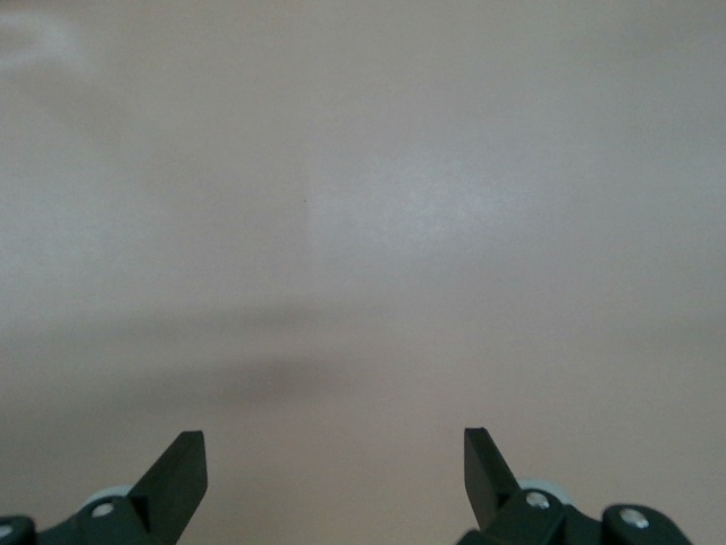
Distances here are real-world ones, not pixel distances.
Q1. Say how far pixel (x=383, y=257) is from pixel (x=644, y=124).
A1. It comes to 38.9 centimeters.

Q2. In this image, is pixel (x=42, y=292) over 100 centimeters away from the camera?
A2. No.

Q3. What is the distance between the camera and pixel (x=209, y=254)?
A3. Its depth is about 57.5 centimeters.

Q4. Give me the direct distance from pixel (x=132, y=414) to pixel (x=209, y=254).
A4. It's about 23.9 centimeters.

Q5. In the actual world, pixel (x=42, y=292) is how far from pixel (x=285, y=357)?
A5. It's about 33.0 centimeters.

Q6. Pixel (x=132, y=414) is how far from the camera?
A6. Approximately 58.3 centimeters.

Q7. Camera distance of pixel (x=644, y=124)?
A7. Looks like 57.6 centimeters.

